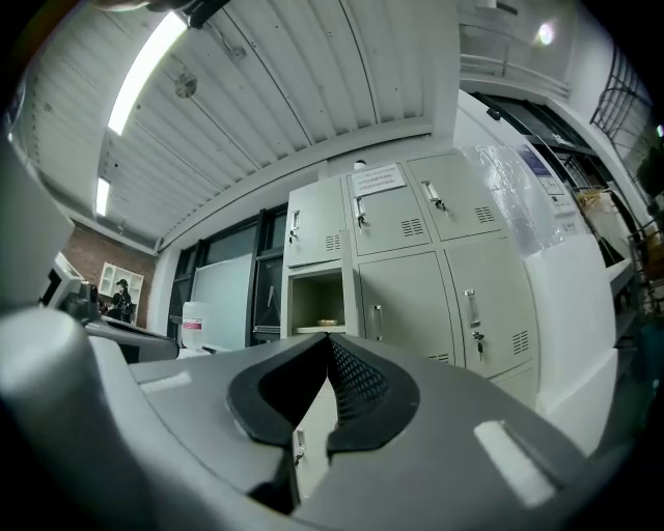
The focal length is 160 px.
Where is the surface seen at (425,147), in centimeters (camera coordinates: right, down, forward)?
(86.8, -106.3, 113.9)

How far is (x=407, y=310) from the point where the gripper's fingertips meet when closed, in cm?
42.1

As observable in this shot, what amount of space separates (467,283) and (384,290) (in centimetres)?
26.7

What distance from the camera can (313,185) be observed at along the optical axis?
0.75m

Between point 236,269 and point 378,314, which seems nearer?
point 378,314

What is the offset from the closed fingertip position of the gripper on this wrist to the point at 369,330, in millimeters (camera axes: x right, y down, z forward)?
(125, 162, 358)

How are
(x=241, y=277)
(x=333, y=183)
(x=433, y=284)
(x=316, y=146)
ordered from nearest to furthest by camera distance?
(x=433, y=284) < (x=333, y=183) < (x=316, y=146) < (x=241, y=277)

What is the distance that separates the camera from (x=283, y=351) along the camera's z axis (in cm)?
8.3

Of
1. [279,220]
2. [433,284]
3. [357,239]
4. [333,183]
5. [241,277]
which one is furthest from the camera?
[279,220]

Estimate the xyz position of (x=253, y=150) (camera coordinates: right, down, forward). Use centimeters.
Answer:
(-90.8, -128.5, 147.8)

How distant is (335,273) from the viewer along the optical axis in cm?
61.2

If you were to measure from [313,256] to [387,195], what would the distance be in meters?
0.39

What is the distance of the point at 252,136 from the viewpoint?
1313 mm

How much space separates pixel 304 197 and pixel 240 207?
1.69 metres

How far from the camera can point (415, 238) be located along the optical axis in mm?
501

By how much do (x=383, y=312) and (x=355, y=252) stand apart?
0.756 feet

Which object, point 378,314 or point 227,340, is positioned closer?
point 378,314

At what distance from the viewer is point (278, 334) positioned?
4.327 ft

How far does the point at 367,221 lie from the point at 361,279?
227 millimetres

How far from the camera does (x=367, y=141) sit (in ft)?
4.30

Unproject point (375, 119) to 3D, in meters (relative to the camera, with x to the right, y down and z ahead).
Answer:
(0.433, -1.447, 1.241)

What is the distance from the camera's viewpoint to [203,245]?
2538 mm

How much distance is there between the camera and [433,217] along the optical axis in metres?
0.50

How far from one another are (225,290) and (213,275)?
506mm

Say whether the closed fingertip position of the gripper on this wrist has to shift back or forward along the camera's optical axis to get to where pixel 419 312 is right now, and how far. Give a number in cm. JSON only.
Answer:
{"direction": "forward", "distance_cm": 31.9}

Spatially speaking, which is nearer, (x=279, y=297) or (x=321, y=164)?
(x=321, y=164)

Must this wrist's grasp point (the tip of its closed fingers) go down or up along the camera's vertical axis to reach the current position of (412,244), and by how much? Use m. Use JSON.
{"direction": "up", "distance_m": 0.114}
